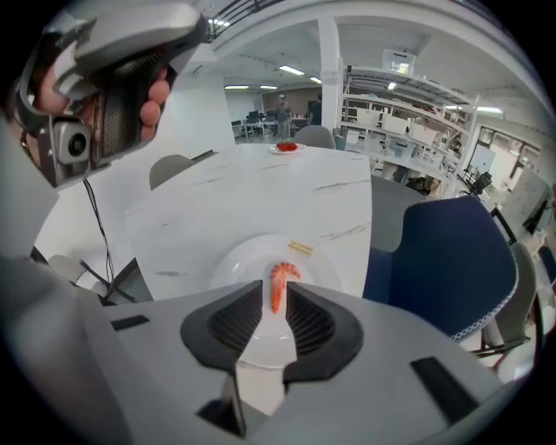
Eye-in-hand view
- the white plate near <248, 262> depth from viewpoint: 18 centimetres
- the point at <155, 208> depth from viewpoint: 32 centimetres
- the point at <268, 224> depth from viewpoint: 23 centimetres
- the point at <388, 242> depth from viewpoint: 101 centimetres
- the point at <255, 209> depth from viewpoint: 26 centimetres
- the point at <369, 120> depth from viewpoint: 135 centimetres
